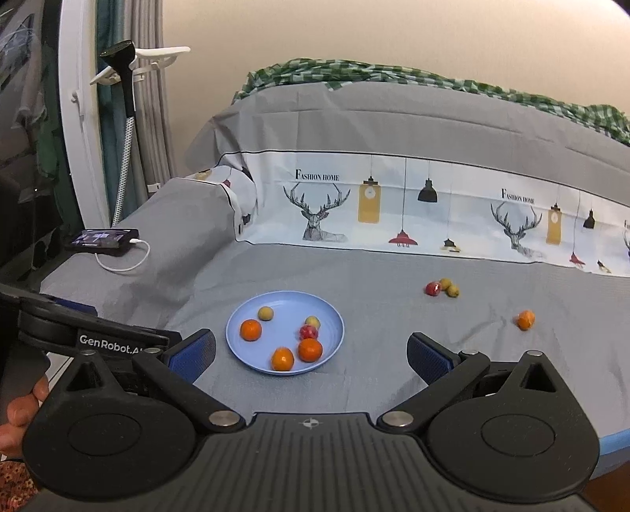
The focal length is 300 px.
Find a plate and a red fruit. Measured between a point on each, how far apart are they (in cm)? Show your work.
Plate: pixel (291, 308), depth ≈ 54.9 cm
Red fruit: pixel (307, 331), depth ≈ 47.5 cm
Offset in the image plane ≈ 4.0 cm
Depth offset = 54.9 − 47.5 = 7.4 cm
Straight-line distance = √(offset in the image plane² + depth offset²) = √(4.0² + 7.4²) = 8.4 cm
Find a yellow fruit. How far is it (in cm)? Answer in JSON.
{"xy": [265, 313], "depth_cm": 52.1}
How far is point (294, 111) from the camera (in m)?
0.781
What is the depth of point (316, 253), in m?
0.740
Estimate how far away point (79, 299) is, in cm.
33.1
